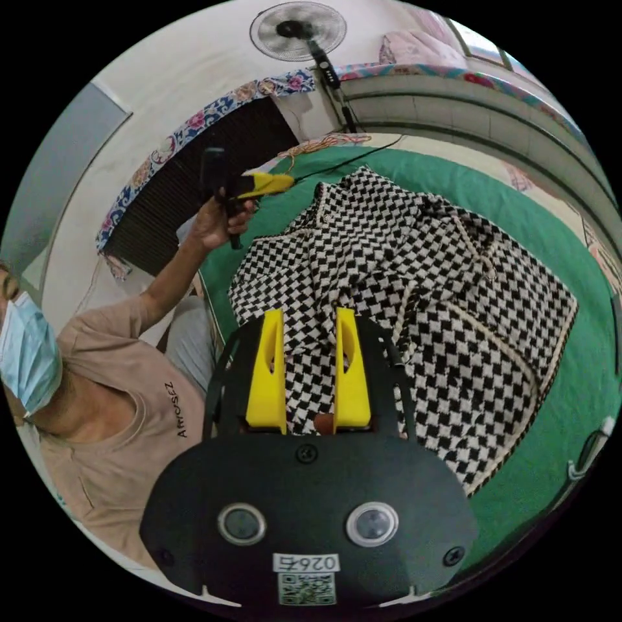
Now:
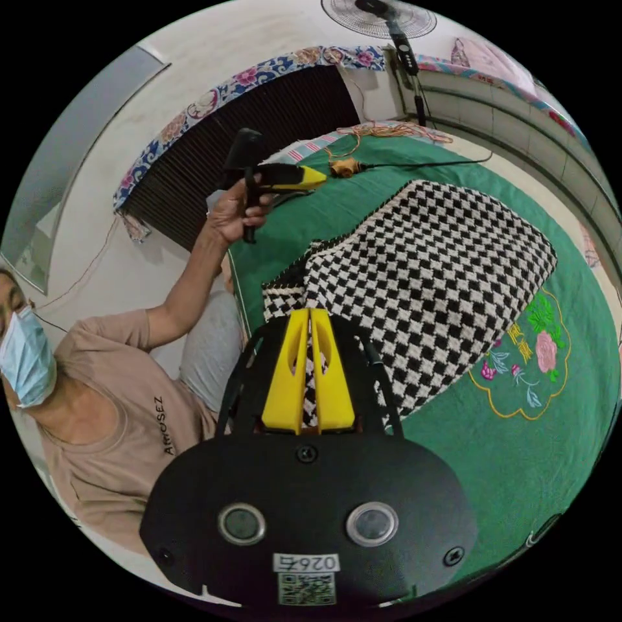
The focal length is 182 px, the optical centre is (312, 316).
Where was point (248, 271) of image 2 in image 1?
[214, 278]
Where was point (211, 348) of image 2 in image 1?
[188, 340]
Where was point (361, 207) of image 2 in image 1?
[293, 209]
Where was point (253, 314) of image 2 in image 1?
[218, 306]
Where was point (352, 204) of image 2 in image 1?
[286, 210]
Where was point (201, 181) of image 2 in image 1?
[170, 218]
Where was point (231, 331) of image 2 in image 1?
[203, 324]
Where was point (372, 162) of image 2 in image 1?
[302, 174]
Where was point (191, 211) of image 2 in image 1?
[165, 246]
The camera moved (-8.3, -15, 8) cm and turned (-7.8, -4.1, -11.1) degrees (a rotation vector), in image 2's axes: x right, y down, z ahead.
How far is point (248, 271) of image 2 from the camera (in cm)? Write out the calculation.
In image 1: (214, 278)
Lens distortion: too large to triangulate
Estimated depth ≈ 52.1 cm
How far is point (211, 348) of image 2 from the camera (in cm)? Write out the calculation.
In image 1: (188, 340)
Lens distortion: too large to triangulate
Estimated depth ≈ 42.8 cm
